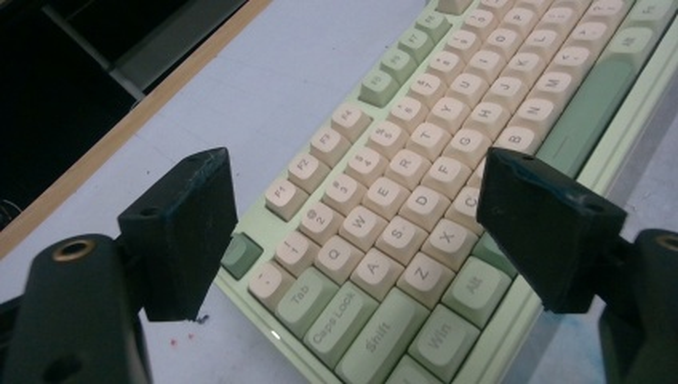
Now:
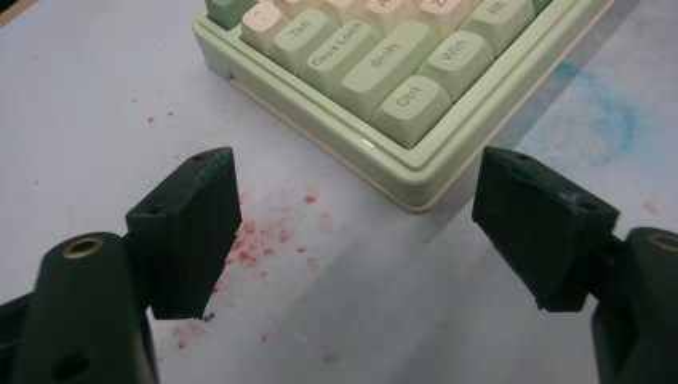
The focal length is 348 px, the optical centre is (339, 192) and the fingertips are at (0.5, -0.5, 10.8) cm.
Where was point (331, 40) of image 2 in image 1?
[329, 311]
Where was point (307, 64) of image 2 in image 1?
[309, 341]
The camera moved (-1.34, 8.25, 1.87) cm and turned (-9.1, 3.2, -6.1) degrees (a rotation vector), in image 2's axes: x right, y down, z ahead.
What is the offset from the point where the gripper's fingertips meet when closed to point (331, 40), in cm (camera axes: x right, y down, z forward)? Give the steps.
Same point in image 1: (329, 311)
Lens distortion: small
Without the rotation = (329, 311) rotated by (9.1, -3.2, 6.1) degrees = (301, 250)
Parallax in y = 250 - 40 = 210 px
Pixels from centre = 250 - 192 = 58 px
Depth = (focal length * move down - pixels from centre * move ahead) / parallax = (348 * 8.25 - 58 * 1.87) / 210 = (2871 - 108.46) / 210 = 2762.54 / 210 = 13.2 cm
Right of the camera = (x - centre x) * depth / focal length = (331 - 339) * 13.2 / 348 = -0.3 cm
Down from the camera = (y - centre y) * depth / focal length = (40 - 192) * 13.2 / 348 = -5.8 cm
Offset = (right, down, depth) - fingertips = (-0.3, -5.8, 13.2) - (0.5, -0.5, 10.8) = (-0.8, -5.3, 2.4) cm
Between the fingers? no
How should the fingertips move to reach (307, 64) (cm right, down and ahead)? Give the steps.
Same point in image 1: (309, 341)
Lens distortion: small
Without the rotation = (309, 341) rotated by (9.1, -3.2, 6.1) degrees = (279, 275)
Parallax in y = 275 - 64 = 211 px
Pixels from centre = 275 - 192 = 83 px
Depth = (focal length * move down - pixels from centre * move ahead) / parallax = (348 * 8.25 - 83 * 1.87) / 211 = (2871 - 155.21) / 211 = 2715.79 / 211 = 12.9 cm
Right of the camera = (x - centre x) * depth / focal length = (307 - 339) * 12.9 / 348 = -1.2 cm
Down from the camera = (y - centre y) * depth / focal length = (64 - 192) * 12.9 / 348 = -4.7 cm
Offset = (right, down, depth) - fingertips = (-1.2, -4.7, 12.9) - (0.5, -0.5, 10.8) = (-1.7, -4.2, 2.1) cm
Between the fingers? no
